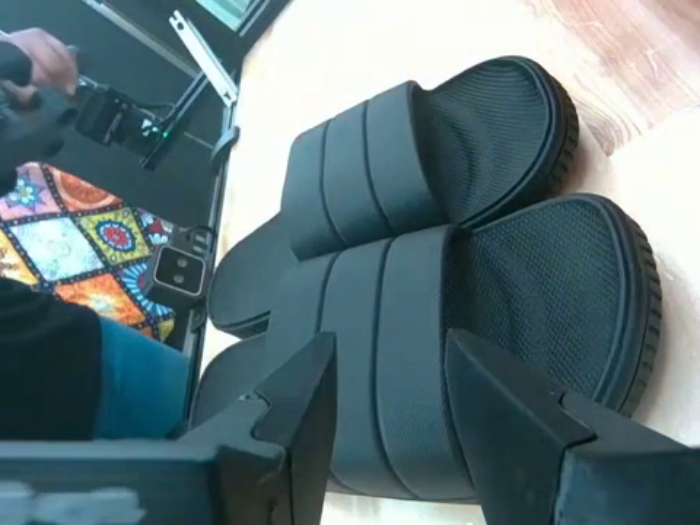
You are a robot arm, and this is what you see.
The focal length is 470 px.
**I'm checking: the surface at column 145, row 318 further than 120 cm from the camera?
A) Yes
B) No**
A)

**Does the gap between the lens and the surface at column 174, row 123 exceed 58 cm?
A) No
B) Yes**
B)

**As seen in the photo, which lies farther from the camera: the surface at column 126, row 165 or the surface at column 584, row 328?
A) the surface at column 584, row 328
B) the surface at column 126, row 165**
B)

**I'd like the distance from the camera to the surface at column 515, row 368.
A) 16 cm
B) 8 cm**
B)

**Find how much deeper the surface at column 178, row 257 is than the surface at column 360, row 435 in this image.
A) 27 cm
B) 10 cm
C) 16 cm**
A)

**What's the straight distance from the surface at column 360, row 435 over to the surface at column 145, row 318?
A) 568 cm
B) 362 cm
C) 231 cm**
C)

